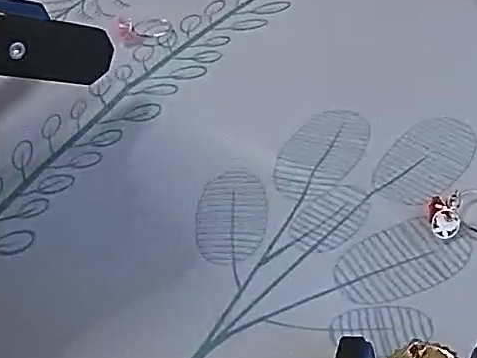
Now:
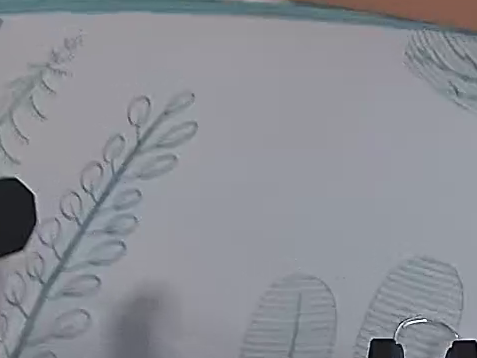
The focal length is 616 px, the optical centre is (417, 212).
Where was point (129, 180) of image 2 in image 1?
[222, 29]
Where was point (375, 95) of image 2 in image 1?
[442, 12]
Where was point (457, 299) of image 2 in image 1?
[470, 150]
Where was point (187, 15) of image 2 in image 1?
out of view
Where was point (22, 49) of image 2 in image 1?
out of view
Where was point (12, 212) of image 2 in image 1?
moved
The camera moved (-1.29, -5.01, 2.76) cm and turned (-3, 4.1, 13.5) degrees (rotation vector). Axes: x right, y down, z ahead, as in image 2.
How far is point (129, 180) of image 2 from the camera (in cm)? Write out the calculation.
In image 1: (222, 29)
Lens distortion: too large to triangulate
Depth ≈ 18.5 cm
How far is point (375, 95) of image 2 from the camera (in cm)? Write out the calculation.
In image 1: (442, 12)
Lens distortion: too large to triangulate
Depth ≈ 20.1 cm
